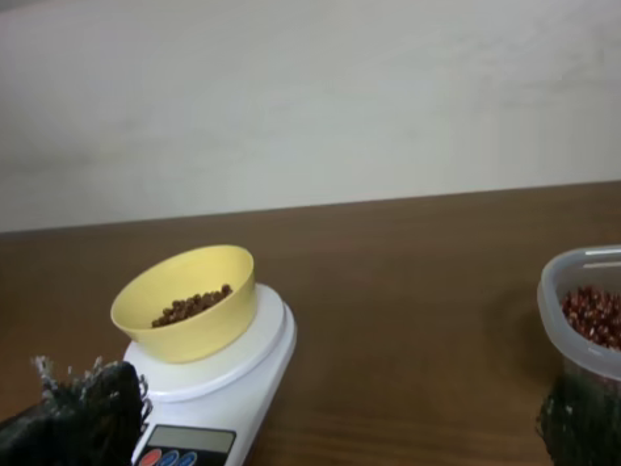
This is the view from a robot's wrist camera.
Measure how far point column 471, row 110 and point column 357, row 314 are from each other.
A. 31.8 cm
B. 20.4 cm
A
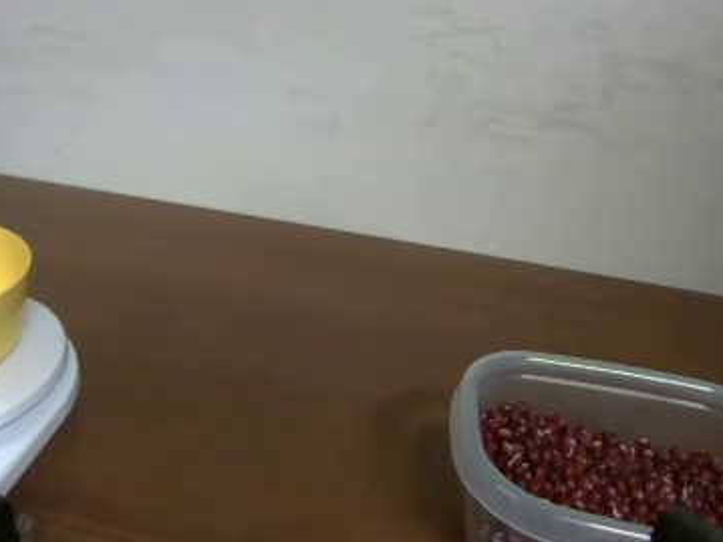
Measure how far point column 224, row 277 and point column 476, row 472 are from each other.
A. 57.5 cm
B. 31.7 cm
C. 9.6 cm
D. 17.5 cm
B
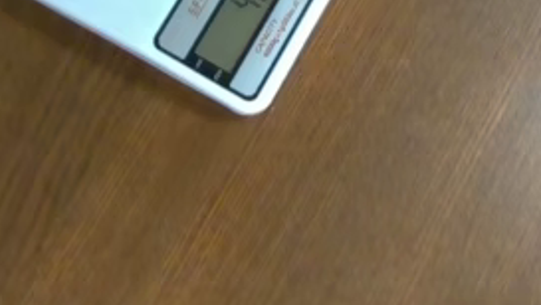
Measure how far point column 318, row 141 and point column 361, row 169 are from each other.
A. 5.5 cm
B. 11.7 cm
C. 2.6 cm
C
